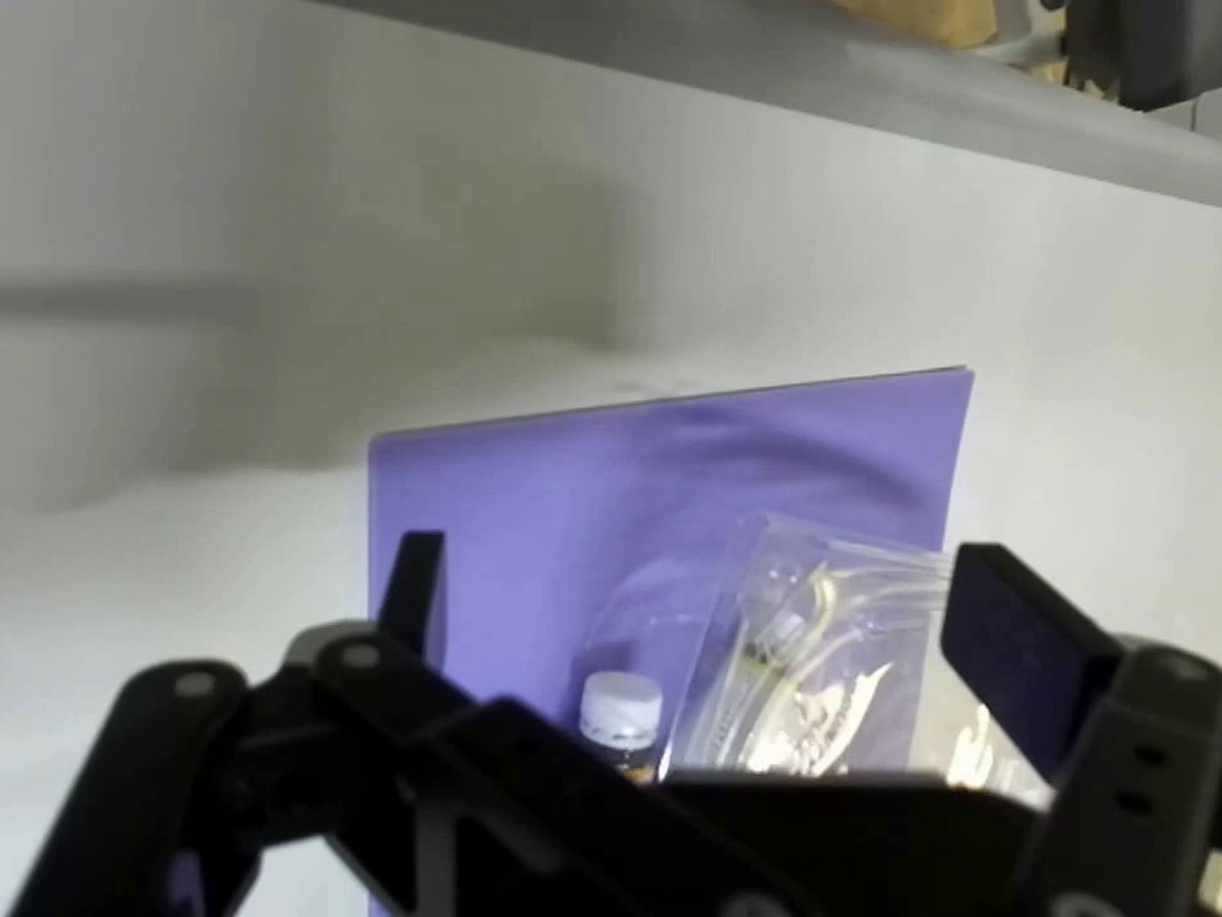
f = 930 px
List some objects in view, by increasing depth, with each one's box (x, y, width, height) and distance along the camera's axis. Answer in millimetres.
- purple mat: [369, 369, 604, 351]; 245 mm
- white cap bottle: [579, 671, 83, 111]; 262 mm
- clear plastic bag: [575, 516, 473, 289]; 338 mm

